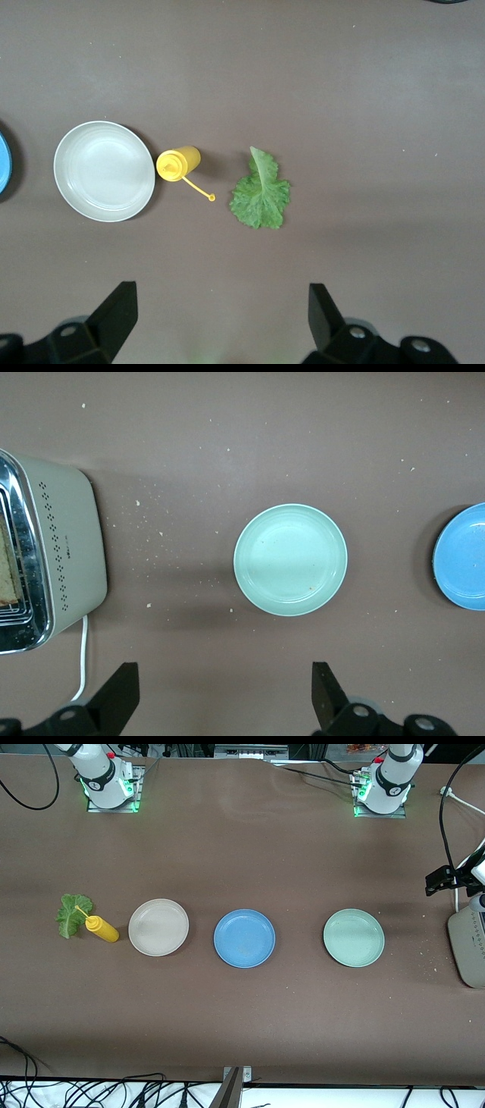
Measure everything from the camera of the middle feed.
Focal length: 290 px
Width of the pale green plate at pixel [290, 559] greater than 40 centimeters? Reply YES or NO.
NO.
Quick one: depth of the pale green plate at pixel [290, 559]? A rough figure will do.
53 centimeters.
